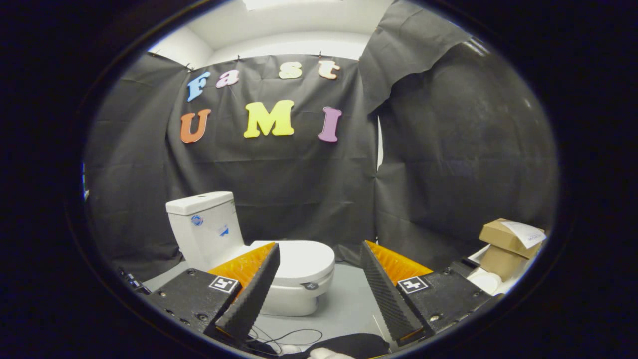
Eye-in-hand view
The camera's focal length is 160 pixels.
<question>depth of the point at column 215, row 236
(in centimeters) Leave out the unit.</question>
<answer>50.3</answer>
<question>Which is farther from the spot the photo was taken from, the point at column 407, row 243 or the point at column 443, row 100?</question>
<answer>point at column 407, row 243</answer>
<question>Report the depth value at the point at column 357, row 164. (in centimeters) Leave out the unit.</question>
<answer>118.0</answer>
